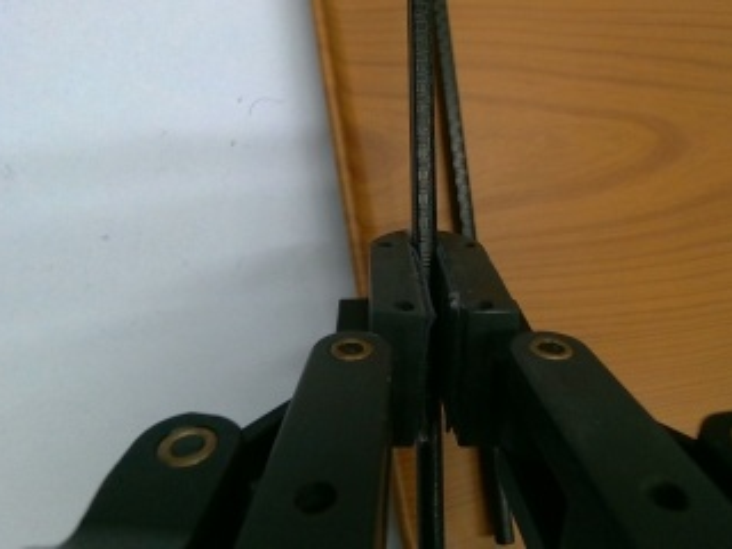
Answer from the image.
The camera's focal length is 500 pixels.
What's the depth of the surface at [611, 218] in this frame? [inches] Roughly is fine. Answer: about 6 inches
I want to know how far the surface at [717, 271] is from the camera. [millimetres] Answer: about 148 millimetres
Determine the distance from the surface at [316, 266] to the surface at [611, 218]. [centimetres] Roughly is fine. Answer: about 9 centimetres
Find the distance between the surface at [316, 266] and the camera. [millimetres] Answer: about 131 millimetres
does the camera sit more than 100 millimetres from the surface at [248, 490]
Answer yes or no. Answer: no
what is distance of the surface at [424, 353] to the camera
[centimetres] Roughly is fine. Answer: about 8 centimetres
